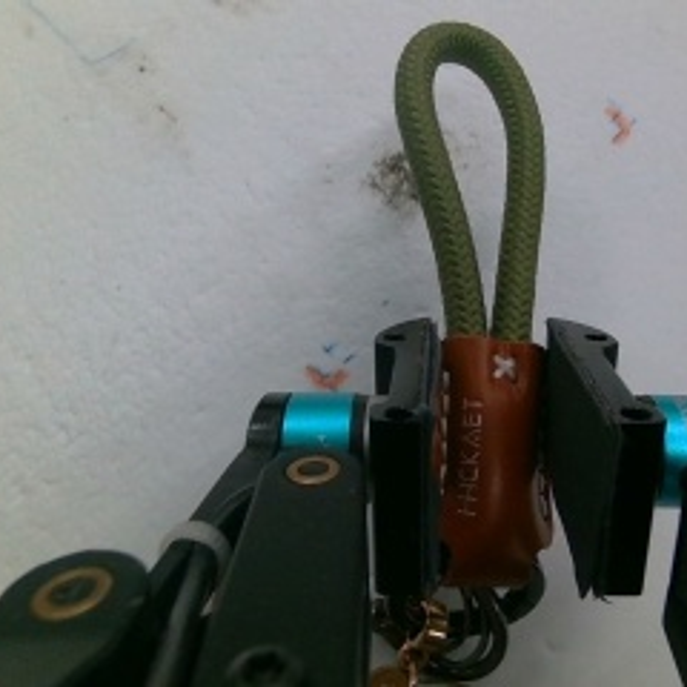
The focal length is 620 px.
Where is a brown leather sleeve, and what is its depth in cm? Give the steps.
Position in the image: (493, 482)
Opposite edges: (496, 342), (496, 585)
Size in the image = 585 - 342 = 243 px
Actual size ≈ 3.6 cm
Distance from the camera = focal length · actual size / size in the image = 620 · 3.6 / 243 = 9.2 cm
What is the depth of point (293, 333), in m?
0.140
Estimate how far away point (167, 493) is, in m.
0.128
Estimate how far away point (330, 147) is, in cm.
15.5
